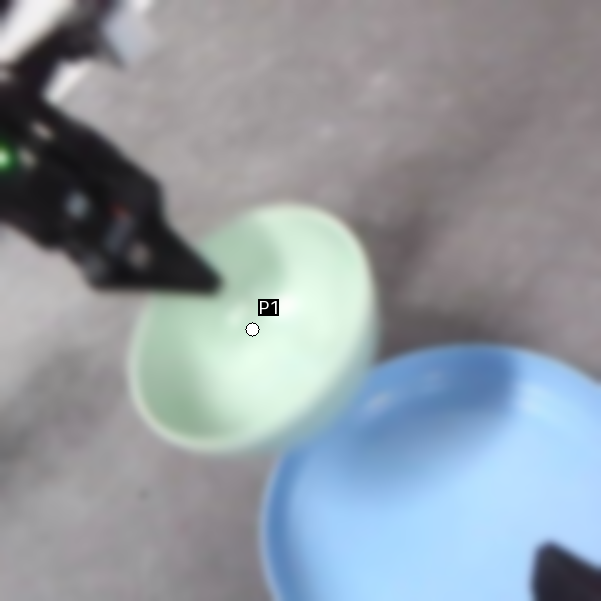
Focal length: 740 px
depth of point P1 The range from the camera to point P1 is 44.3 centimetres.
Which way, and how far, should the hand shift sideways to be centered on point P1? The left/right gap between the gripper fingers and point P1 measures 0.6 centimetres to the left.
